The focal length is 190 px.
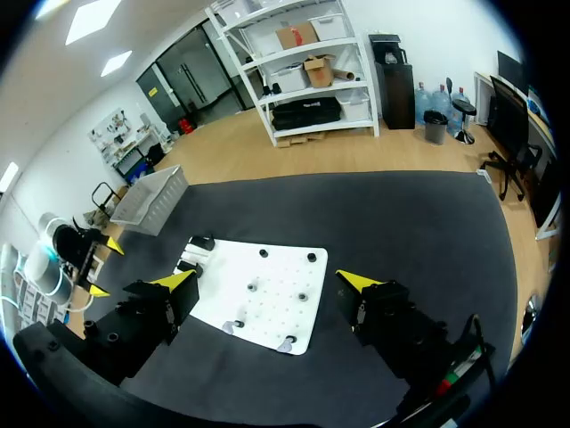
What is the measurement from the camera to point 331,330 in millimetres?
196

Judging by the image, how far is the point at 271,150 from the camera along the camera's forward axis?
80.76 inches

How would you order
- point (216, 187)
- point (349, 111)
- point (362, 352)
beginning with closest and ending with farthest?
point (362, 352) → point (216, 187) → point (349, 111)

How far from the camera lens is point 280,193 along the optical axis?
0.396 m

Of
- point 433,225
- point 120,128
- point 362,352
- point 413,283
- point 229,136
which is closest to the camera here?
point 362,352

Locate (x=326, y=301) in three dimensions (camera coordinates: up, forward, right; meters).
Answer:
(-0.126, 0.225, 0.071)

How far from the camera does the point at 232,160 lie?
221.3cm

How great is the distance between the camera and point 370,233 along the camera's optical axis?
264 mm

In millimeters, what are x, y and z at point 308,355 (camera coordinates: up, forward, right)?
(-187, 183, 45)

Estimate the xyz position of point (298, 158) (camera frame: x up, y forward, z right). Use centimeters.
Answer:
(48.6, 178.0, 24.6)

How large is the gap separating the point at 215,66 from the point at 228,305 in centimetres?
405.9

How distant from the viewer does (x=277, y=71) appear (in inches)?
54.38

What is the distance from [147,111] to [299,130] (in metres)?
4.209

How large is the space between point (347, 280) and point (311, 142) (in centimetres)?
198.5

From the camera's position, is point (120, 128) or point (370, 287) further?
point (120, 128)

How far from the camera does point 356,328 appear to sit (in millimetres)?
74

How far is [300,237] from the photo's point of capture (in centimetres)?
30.9

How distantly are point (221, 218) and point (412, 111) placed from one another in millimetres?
2015

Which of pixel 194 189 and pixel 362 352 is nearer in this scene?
pixel 362 352

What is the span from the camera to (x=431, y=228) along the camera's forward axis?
221mm

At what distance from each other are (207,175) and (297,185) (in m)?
2.036

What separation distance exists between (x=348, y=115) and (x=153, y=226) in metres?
1.825

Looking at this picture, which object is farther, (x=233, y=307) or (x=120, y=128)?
(x=120, y=128)
